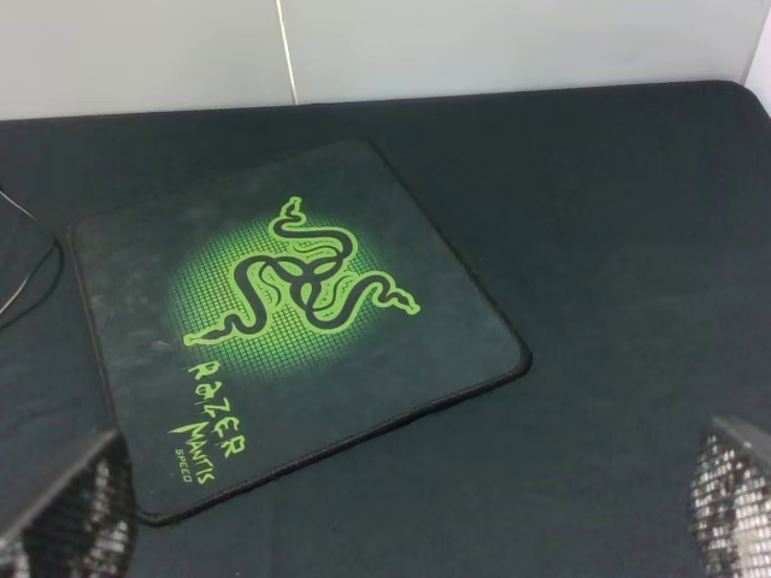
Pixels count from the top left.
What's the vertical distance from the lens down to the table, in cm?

It's 36.9 cm up.

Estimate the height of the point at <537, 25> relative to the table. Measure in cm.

Its height is 5.7 cm.

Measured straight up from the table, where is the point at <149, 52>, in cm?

It's 5.5 cm up.

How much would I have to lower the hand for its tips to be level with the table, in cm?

The drop is 26.0 cm.

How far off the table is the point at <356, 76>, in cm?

Its height is 2.1 cm.

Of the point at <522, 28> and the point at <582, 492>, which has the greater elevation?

It's the point at <522, 28>.

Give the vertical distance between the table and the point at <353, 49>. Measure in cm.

It's 4.6 cm up.

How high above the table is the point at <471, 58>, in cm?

Its height is 3.1 cm.

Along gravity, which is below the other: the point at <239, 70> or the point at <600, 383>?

It's the point at <600, 383>.

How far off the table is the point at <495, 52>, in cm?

Its height is 3.5 cm.

